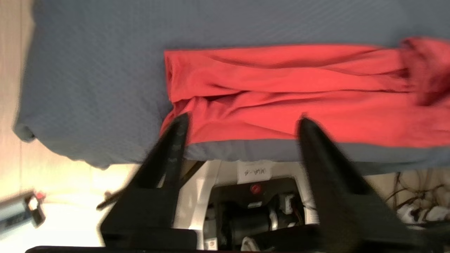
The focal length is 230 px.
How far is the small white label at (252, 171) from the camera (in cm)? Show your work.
Physical size: about 10.0 cm
Opposite edges: (237, 172), (271, 171)
Size in the image = sqrt((271 - 237)^2 + (172 - 171)^2) = 34 px
Distance = focal length * physical size / size in the image = 230 * 10.0 / 34 = 67.6 cm
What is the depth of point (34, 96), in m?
0.242
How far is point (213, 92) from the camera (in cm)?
24.6
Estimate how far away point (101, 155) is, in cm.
28.7
